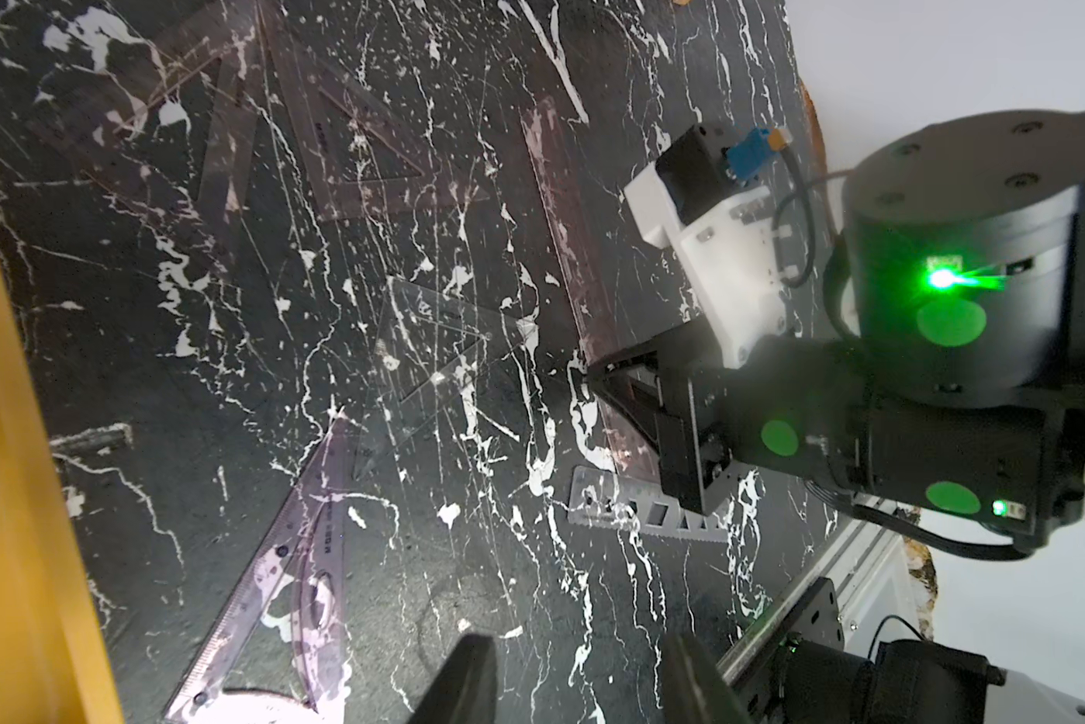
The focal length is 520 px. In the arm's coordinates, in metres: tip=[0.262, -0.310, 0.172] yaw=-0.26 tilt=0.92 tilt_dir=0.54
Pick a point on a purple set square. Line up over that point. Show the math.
Purple set square: pixel (277, 604)
Spot straight below the gripper: (319, 541)
Error right in the picture ≈ -0.014 m
Error up in the picture ≈ -0.021 m
Picture right, in the arm's axes = (cos(yaw), sin(yaw)) = (cos(-0.26), sin(-0.26)) = (0.966, -0.257)
Picture up, in the arm's axes = (-sin(yaw), cos(yaw)) = (0.257, 0.966)
Move = error right × picture right + error up × picture up = -0.014 × (0.966, -0.257) + (-0.021) × (0.257, 0.966) = (-0.019, -0.017) m
New position = tip + move = (0.262, -0.310) + (-0.019, -0.017) = (0.243, -0.327) m
Length of the move = √((-0.019)² + (-0.017)²) = 0.025 m
Lined up before moving (within 0.02 m)? 0.025 ≥ 0.02, so no
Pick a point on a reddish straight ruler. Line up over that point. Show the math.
Reddish straight ruler: pixel (567, 219)
Spot straight below the gripper: (319, 541)
Error right in the picture ≈ 0.129 m
Error up in the picture ≈ 0.164 m
Picture right, in the arm's axes = (cos(yaw), sin(yaw)) = (cos(-0.26), sin(-0.26)) = (0.966, -0.257)
Picture up, in the arm's axes = (-sin(yaw), cos(yaw)) = (0.257, 0.966)
Move = error right × picture right + error up × picture up = 0.129 × (0.966, -0.257) + 0.164 × (0.257, 0.966) = (0.167, 0.125) m
New position = tip + move = (0.262, -0.310) + (0.167, 0.125) = (0.429, -0.185) m
Length of the move = √(0.167² + 0.125²) = 0.209 m
Lined up before moving (within 0.02 m)? 0.209 ≥ 0.02, so no
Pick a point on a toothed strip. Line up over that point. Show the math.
Toothed strip: pixel (631, 509)
Spot straight below the gripper: (319, 541)
Error right in the picture ≈ 0.183 m
Error up in the picture ≈ -0.002 m
Picture right, in the arm's axes = (cos(yaw), sin(yaw)) = (cos(-0.26), sin(-0.26)) = (0.966, -0.257)
Picture up, in the arm's axes = (-sin(yaw), cos(yaw)) = (0.257, 0.966)
Move = error right × picture right + error up × picture up = 0.183 × (0.966, -0.257) + (-0.002) × (0.257, 0.966) = (0.176, -0.049) m
New position = tip + move = (0.262, -0.310) + (0.176, -0.049) = (0.438, -0.359) m
Length of the move = √(0.176² + (-0.049)²) = 0.183 m
Lined up before moving (within 0.02 m)? 0.183 ≥ 0.02, so no
